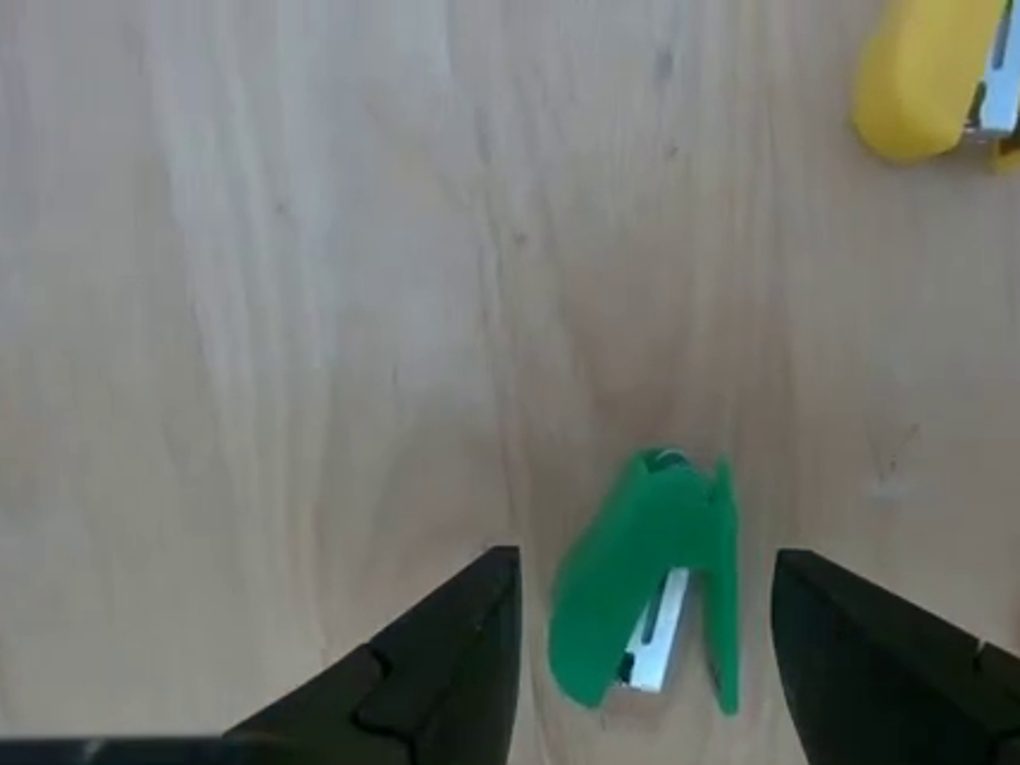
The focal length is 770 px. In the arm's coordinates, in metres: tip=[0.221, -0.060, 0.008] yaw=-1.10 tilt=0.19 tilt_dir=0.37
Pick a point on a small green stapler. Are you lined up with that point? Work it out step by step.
Small green stapler: pixel (642, 613)
Going straight down, the gripper lands at: (637, 557)
Gap right in the picture ≈ 0.001 m
Gap up in the picture ≈ -0.009 m
Picture right, in the arm's axes = (cos(yaw), sin(yaw)) = (cos(-1.10), sin(-1.10)) = (0.454, -0.891)
Picture up, in the arm's axes = (-sin(yaw), cos(yaw)) = (0.891, 0.454)
Move = gap right × picture right + gap up × picture up = 0.001 × (0.454, -0.891) + (-0.009) × (0.891, 0.454) = (-0.008, -0.005) m
New position = tip + move = (0.221, -0.060) + (-0.008, -0.005) = (0.213, -0.065) m
Distance to move = √((-0.008)² + (-0.005)²) = 0.009 m
Lined up (within 0.02 m)? 0.009 < 0.02, so yes
